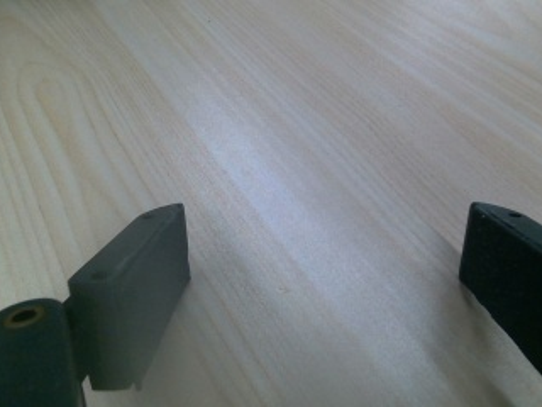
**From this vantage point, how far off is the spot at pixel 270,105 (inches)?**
It's roughly 5.3 inches from the lens.

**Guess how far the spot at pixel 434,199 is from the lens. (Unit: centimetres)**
Close to 11.4 centimetres.

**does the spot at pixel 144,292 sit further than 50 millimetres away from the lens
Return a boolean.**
True

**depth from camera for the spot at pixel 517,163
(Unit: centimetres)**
It's 11.8 centimetres away.

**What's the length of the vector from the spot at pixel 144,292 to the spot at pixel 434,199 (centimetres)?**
The distance is about 8.9 centimetres.

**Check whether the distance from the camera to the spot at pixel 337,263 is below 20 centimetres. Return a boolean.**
True

